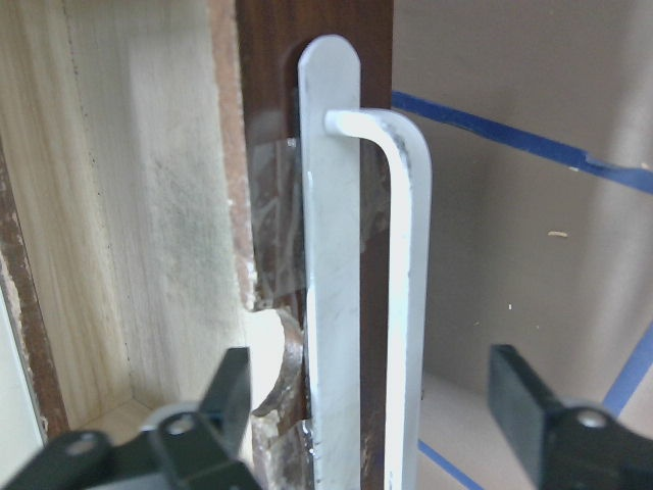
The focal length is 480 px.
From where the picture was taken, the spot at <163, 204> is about 27.6 cm away.
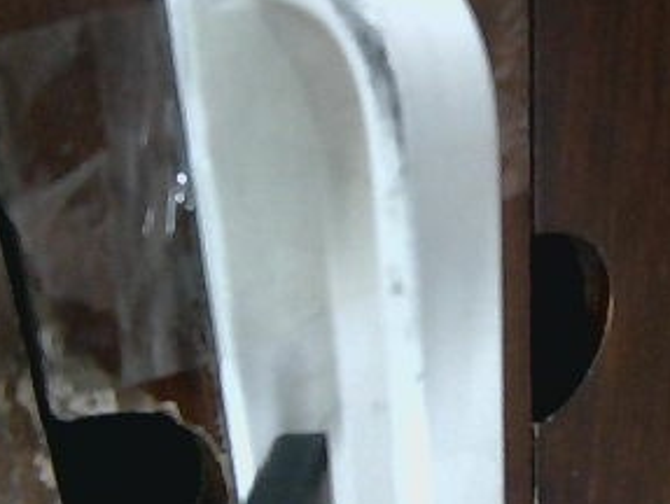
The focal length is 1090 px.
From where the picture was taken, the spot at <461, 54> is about 11.2 cm away.
